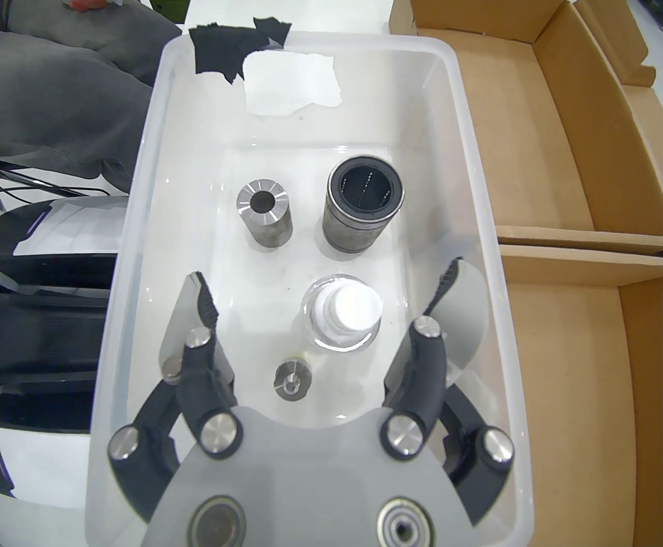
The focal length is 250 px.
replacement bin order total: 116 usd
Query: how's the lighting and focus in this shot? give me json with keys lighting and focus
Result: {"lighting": "bright", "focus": "mostly clear, slightly soft"}
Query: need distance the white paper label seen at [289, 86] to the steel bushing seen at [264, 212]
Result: 4.0 in
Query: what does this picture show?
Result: it shows a robot-style gripper above a whitish plastic tub with some metal parts and a white-capped bottle inside.
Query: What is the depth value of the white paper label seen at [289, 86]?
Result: 7.5 in
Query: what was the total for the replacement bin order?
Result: the total was 116 usd.
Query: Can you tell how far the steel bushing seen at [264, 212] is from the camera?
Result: 7.3 in
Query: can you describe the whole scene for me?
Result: a gripper with two dark-jointed fingers reaches over a pale plastic bin holding a few metal cylinders and a clear bottle with a white cap. open cardboard boxes sit to the right, and part of a person in grey trousers shows at the upper left.
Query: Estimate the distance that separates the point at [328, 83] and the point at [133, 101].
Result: 13.4 in
